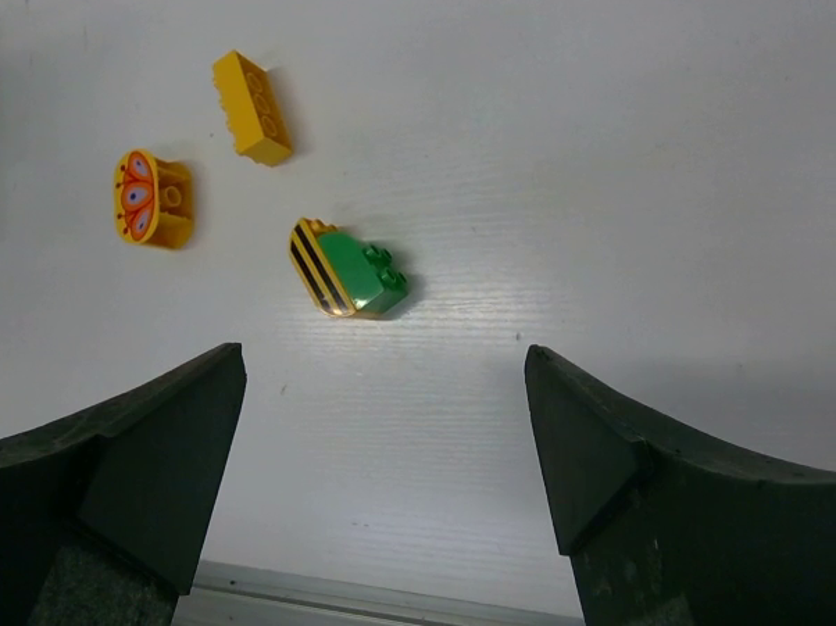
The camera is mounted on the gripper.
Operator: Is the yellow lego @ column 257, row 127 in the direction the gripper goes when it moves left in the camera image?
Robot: yes
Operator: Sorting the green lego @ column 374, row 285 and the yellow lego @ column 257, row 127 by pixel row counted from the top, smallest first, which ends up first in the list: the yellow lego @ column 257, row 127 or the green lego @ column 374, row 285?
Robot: the yellow lego
